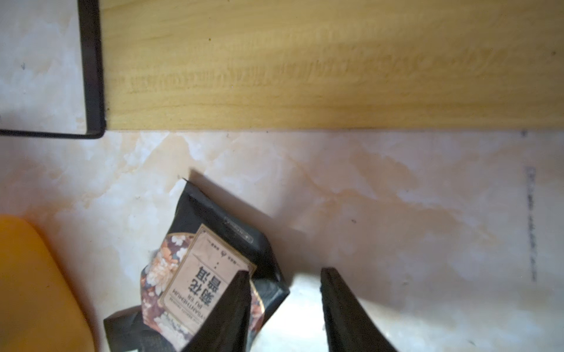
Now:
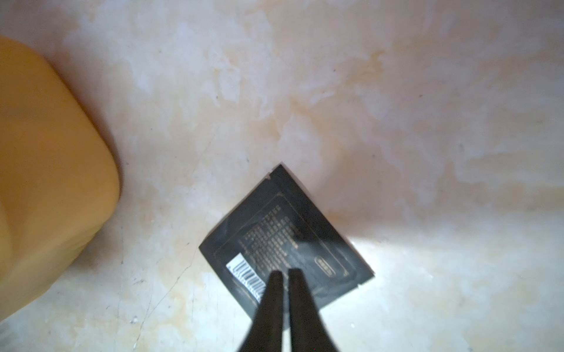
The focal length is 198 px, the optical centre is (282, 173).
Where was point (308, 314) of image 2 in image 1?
on the gripper
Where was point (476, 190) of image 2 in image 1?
out of view
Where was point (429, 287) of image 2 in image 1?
out of view
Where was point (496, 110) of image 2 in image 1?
out of view
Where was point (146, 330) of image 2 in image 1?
out of view
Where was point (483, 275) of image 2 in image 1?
out of view
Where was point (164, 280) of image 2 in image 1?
out of view
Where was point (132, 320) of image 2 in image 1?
out of view
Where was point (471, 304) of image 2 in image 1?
out of view
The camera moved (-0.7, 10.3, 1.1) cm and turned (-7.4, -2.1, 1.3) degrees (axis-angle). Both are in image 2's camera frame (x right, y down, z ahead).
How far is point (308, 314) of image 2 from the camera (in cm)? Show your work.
Match in image 1: it moves with the camera, so can't triangulate
Depth by eye ≈ 6.8 cm
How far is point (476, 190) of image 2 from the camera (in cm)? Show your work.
Match in image 1: out of view, so can't triangulate
Depth by eye ≈ 9.2 cm
